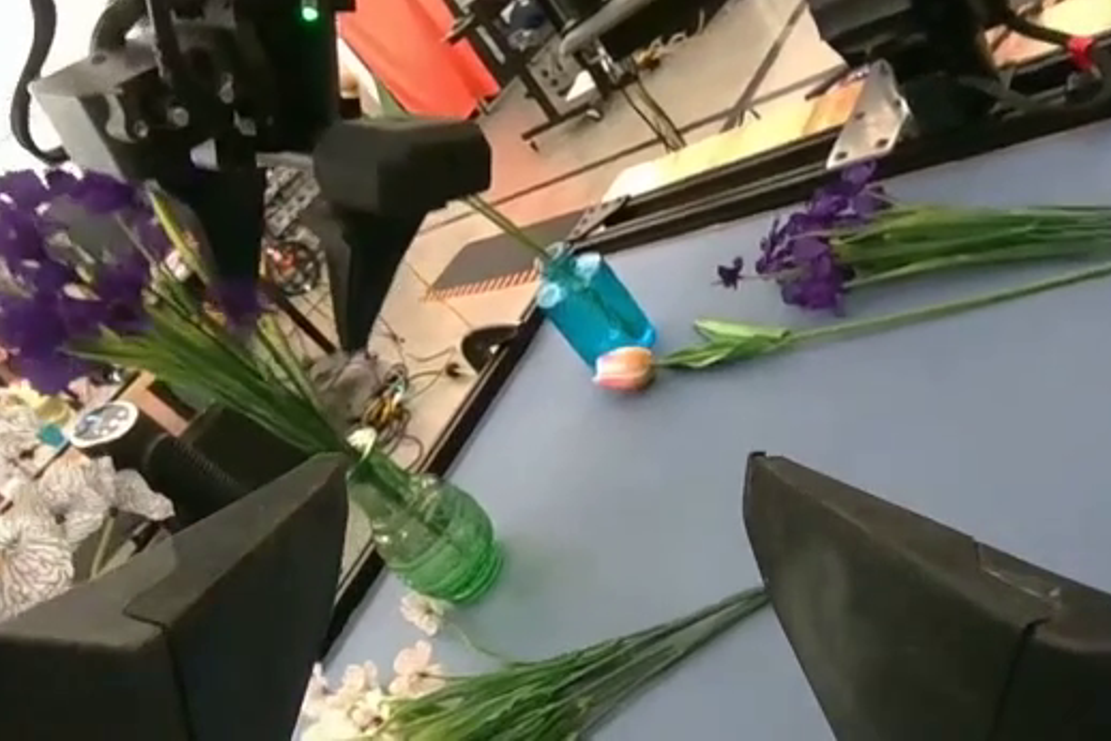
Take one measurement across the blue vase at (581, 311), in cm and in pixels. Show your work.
Real size ~ 6.1 cm
Edges: (559, 329), (620, 282)
Size in pixels = sqrt((620 - 559)**2 + (329 - 282)**2) = 77 px
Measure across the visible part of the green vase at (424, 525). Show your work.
Real size ~ 7.1 cm
Edges: (386, 564), (462, 488)
Size in pixels = sqrt((462 - 386)**2 + (564 - 488)**2) = 107 px
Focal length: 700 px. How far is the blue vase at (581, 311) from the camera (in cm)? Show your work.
Depth = focal length * real size / size in pixels = 700 * 6.1 / 77 = 55.5 cm
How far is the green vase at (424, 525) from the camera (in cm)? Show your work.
Depth = focal length * real size / size in pixels = 700 * 7.1 / 107 = 46.4 cm
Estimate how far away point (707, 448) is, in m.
0.437
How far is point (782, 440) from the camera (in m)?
0.402
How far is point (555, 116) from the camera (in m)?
4.394
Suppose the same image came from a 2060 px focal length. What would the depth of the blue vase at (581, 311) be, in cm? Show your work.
Depth = focal length * real size / size in pixels = 2060 * 6.1 / 77 = 163.2 cm
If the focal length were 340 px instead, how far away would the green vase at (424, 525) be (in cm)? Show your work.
Depth = focal length * real size / size in pixels = 340 * 7.1 / 107 = 22.6 cm
